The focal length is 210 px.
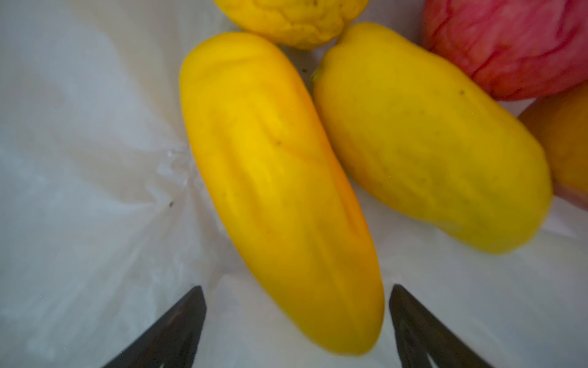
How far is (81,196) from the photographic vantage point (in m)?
0.093

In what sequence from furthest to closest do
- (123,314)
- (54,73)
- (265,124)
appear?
1. (123,314)
2. (54,73)
3. (265,124)

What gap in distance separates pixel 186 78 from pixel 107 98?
1.80 inches

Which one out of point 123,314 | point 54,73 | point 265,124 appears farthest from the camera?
point 123,314

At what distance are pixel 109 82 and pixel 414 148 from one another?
126mm

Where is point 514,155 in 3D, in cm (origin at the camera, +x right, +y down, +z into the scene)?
(7.6, -0.8, 7.1)

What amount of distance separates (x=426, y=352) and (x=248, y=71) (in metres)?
0.106

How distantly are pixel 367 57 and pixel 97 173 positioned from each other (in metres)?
0.123

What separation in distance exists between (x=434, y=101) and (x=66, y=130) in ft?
0.479

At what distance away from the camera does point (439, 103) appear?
0.227ft

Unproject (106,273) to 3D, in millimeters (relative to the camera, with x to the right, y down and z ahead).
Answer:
(-92, 42, 101)

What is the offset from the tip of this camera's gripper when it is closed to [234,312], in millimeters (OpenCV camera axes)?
(-34, 19, 22)

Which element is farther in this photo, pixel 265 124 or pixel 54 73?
pixel 54 73

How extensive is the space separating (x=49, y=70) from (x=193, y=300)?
0.346 feet

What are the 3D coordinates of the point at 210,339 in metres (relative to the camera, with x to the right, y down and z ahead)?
(-0.047, 0.084, 0.117)

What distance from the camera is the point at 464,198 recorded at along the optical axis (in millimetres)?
75

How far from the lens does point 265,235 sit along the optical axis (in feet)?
0.221

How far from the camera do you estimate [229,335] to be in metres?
0.119

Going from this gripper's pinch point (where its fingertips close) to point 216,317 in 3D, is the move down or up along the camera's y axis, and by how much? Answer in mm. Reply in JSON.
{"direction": "down", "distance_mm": 21}

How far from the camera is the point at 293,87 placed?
6.8 cm

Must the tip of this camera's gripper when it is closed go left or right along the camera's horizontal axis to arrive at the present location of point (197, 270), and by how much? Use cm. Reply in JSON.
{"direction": "left", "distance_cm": 5.1}

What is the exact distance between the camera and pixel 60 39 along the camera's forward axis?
0.269 ft

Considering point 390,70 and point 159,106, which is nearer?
point 390,70

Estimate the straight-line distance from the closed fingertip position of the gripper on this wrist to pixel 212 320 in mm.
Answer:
55

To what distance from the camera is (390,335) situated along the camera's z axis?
0.149m

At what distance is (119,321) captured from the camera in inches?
4.20

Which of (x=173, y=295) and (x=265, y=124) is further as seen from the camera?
(x=173, y=295)
